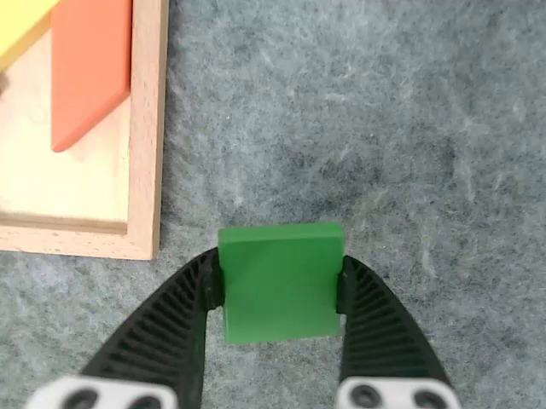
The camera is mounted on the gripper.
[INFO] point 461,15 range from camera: 14.7cm.
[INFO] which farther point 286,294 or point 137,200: Point 137,200.
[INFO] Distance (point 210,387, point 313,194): 9.6cm.
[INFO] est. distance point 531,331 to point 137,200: 17.7cm.
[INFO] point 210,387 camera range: 17.0cm.
